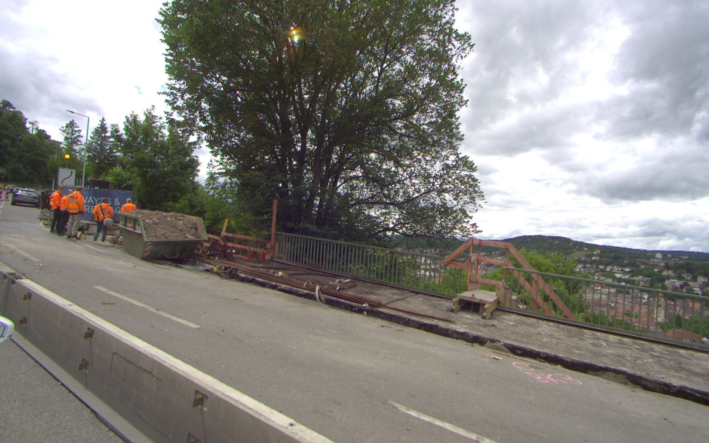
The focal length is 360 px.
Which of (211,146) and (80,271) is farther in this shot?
(211,146)

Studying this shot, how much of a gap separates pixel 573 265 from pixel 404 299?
85.3 feet

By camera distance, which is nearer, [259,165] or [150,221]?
[150,221]

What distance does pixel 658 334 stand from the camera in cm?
752

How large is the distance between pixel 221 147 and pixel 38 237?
8.21m

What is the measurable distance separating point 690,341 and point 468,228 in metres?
10.5

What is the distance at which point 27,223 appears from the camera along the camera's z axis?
1724 cm

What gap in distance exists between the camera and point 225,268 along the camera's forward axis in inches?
389

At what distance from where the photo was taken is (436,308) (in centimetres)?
842

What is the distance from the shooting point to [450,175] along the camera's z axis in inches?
676

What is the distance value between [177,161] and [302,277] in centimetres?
2095

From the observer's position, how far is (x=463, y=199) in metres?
16.0

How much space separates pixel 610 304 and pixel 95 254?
13.6 metres

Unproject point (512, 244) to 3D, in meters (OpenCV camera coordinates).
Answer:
(4.15, 0.34, 9.65)

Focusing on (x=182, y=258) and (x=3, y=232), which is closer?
(x=182, y=258)

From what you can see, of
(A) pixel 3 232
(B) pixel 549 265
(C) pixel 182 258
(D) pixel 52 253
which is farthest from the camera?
(B) pixel 549 265

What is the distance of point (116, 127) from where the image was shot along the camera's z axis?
24947mm

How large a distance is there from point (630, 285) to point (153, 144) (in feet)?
95.1

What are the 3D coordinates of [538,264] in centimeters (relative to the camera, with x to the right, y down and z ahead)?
(1373, 237, 2746)

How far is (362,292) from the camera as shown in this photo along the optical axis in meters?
9.34

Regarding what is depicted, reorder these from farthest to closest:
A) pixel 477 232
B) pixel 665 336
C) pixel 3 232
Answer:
pixel 477 232 → pixel 3 232 → pixel 665 336

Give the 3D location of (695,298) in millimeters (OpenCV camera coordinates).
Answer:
(6730, 1281, 7226)

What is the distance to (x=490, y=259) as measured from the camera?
32.4 feet
